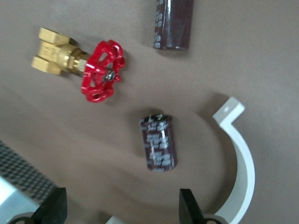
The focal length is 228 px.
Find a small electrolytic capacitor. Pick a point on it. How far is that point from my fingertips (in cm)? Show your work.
Where the fingertips would meet: at (122, 203), depth ≈ 16.4 cm
Small electrolytic capacitor: at (158, 142), depth ≈ 20.4 cm
Forward = object depth - fingertip depth = 20.4 - 16.4 = 4.0 cm
Right of the fingertips ≈ 2.9 cm
Down from the fingertips ≈ -4.1 cm
Straight-line distance = √(forward² + right² + down²) = √(4.0² + 2.9² + (-4.1)²) = 6.4 cm
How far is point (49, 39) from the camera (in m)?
0.182
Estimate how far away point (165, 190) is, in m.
0.241
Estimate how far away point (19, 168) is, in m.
0.227
